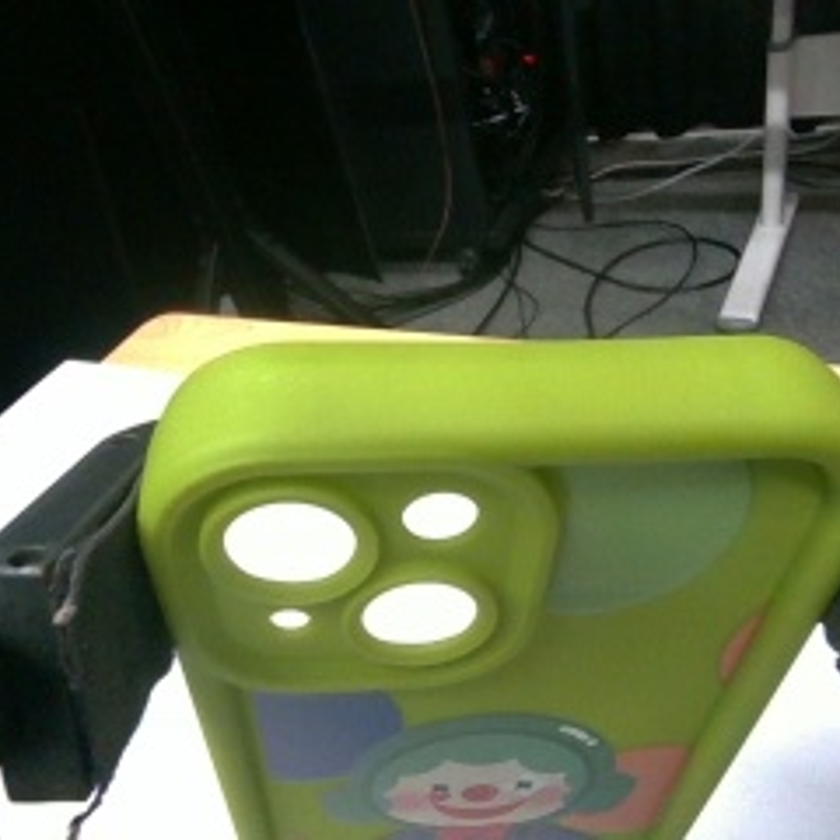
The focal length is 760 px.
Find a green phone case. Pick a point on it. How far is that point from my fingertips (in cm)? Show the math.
Where the fingertips would meet: at (478, 462), depth ≈ 11.2 cm
Green phone case: at (505, 547), depth ≈ 7.5 cm
Forward = object depth − fingertip depth = 7.5 − 11.2 = -3.7 cm
Right of the fingertips ≈ 0.0 cm
Down from the fingertips ≈ 0.6 cm
Distance = √(forward² + right² + down²) = √((-3.7)² + 0.0² + 0.6²) = 3.7 cm
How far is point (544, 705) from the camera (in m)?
0.094
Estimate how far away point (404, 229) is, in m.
1.667
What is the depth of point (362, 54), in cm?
138.3
